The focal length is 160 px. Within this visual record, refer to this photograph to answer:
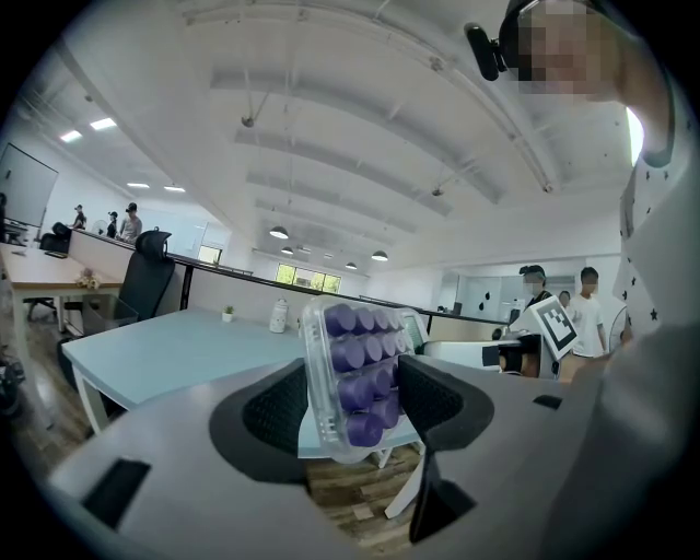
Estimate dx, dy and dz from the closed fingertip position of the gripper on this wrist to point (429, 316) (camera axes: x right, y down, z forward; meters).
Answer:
(0.662, 0.280, 1.198)

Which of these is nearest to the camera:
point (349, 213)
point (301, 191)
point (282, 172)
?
point (282, 172)

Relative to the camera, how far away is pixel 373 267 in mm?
6737

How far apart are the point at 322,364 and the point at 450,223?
17.712 feet

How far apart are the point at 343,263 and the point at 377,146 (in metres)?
4.818

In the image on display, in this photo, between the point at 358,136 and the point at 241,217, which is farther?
the point at 241,217

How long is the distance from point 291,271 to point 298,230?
165.3cm

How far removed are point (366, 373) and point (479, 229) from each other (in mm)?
4912

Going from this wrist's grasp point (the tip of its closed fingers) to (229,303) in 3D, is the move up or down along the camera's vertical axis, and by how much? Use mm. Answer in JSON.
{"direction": "down", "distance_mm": 100}

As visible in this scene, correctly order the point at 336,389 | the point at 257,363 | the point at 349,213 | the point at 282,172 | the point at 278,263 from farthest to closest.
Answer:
the point at 278,263, the point at 349,213, the point at 282,172, the point at 257,363, the point at 336,389

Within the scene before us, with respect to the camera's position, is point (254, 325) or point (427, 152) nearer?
point (254, 325)

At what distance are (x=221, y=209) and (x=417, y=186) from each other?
468.0cm

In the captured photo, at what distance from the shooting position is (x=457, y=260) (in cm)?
391.6

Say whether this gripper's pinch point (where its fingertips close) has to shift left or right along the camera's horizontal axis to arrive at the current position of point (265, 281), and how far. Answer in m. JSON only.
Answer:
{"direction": "left", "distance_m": 0.521}

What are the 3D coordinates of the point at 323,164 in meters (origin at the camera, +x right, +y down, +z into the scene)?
(-0.602, -2.503, 3.216)

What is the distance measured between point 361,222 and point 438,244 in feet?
8.244

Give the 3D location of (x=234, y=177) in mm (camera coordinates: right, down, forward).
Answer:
(-2816, -2434, 3173)

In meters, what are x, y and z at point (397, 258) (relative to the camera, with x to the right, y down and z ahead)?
(1.746, -0.702, 5.969)

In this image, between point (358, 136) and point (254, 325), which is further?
point (358, 136)

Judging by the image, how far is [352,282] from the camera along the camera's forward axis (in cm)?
666.9

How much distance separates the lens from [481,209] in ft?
10.680

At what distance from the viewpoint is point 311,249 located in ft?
21.992

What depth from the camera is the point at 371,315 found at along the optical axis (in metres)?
0.100

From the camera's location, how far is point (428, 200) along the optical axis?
12.366 ft

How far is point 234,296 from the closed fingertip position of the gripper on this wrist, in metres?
1.019

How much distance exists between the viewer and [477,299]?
4.551 m

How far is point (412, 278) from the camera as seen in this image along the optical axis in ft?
17.294
